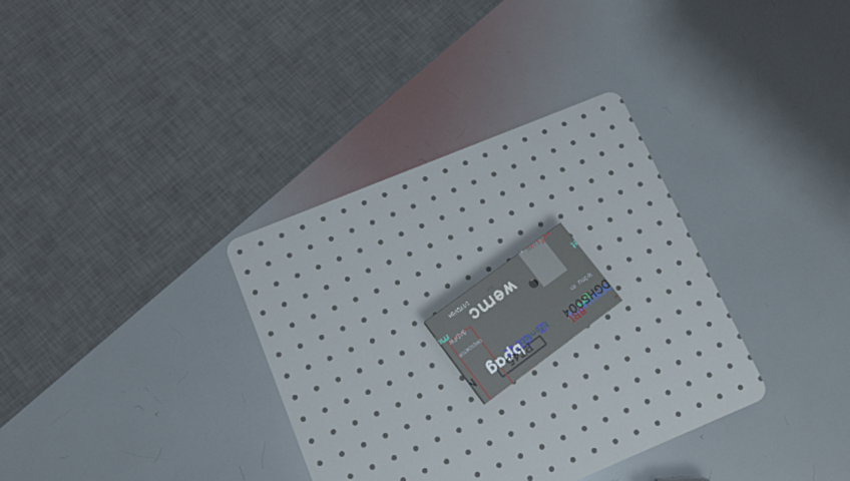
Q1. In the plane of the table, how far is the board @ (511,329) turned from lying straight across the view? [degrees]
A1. 36

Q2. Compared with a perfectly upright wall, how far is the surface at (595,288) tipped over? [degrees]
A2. 90

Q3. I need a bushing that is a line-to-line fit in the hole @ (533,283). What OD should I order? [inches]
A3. 0.3

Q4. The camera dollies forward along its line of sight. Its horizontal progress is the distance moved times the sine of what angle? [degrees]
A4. 14

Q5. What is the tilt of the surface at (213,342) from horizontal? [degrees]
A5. 0

